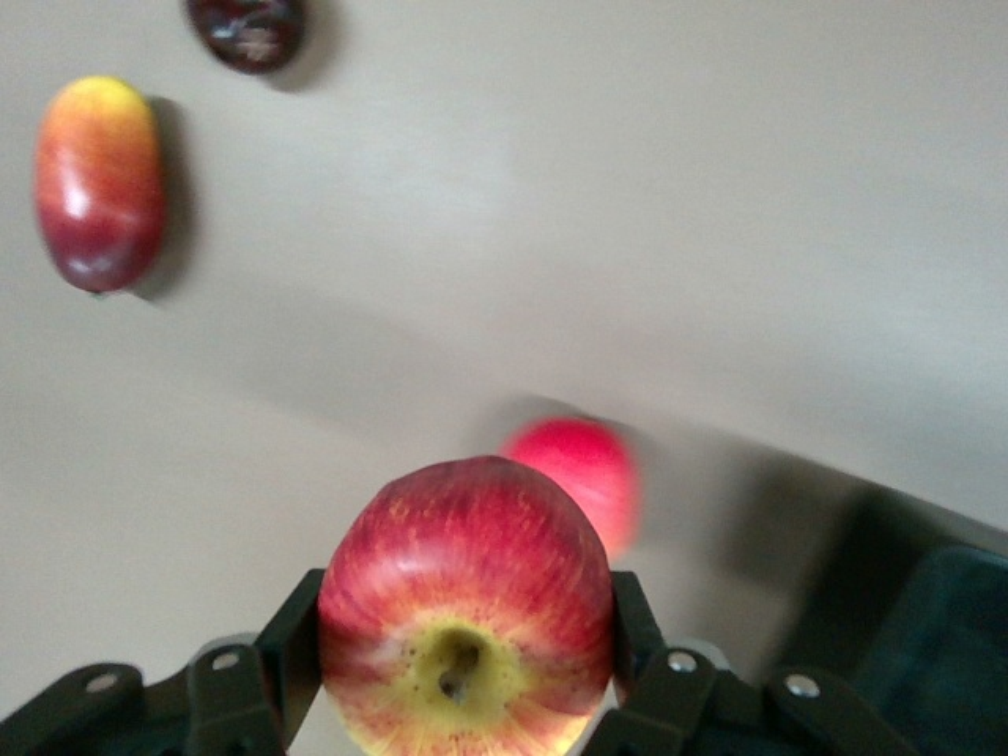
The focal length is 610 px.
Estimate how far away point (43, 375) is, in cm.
42.1
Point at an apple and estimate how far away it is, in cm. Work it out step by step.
Pixel: (466, 591)
Edges: (318, 605), (611, 605)
Size in pixels = 611 - 318 = 293 px
True size ≈ 6.3 cm
Distance from the camera = focal length * true size / size in pixels = 610 * 6.3 / 293 = 13.1 cm
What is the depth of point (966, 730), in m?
0.259
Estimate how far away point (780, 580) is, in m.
0.354
